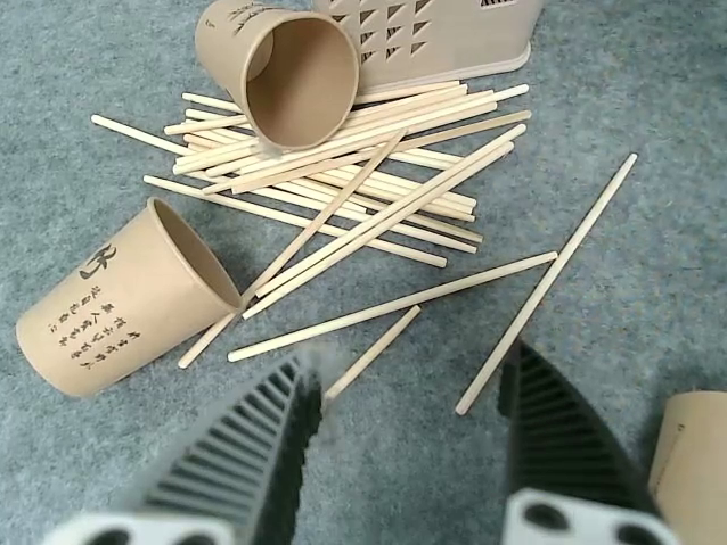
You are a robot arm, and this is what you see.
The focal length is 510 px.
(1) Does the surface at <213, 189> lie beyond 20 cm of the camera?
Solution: Yes.
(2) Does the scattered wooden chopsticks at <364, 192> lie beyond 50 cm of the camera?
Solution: No.
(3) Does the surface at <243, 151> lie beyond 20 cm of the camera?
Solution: Yes.
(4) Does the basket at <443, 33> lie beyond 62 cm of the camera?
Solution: No.
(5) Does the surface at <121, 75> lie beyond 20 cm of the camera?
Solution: Yes.
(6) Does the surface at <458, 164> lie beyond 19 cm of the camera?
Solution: Yes.
